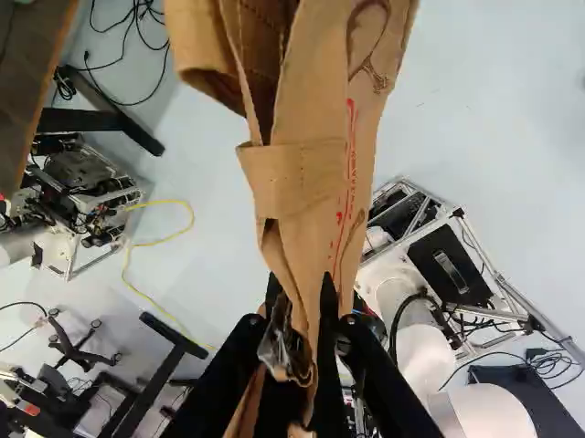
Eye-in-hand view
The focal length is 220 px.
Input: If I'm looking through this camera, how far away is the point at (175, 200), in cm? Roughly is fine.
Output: 124 cm
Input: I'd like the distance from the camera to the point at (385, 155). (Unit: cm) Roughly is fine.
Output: 102 cm
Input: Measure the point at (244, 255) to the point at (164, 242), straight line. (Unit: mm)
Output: 519 mm
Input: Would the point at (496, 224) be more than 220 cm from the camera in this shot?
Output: nope
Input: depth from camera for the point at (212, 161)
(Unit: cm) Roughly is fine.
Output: 113 cm
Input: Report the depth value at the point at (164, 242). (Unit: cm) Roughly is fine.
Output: 137 cm
